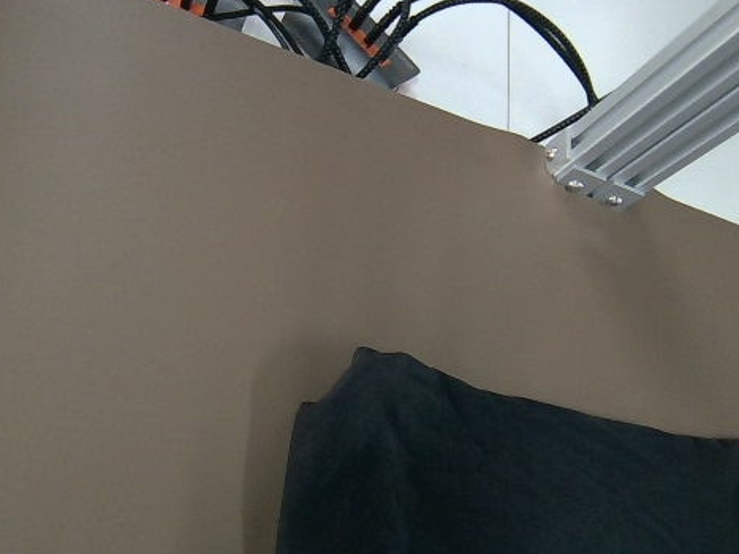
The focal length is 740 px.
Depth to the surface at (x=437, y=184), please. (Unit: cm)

45.6 cm

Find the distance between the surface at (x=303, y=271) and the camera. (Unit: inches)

15.3 in

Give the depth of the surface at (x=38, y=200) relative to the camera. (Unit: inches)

13.4 in

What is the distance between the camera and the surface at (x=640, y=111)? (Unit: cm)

43.2 cm

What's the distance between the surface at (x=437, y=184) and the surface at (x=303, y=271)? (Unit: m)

0.114 m

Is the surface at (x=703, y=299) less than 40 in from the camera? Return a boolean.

True

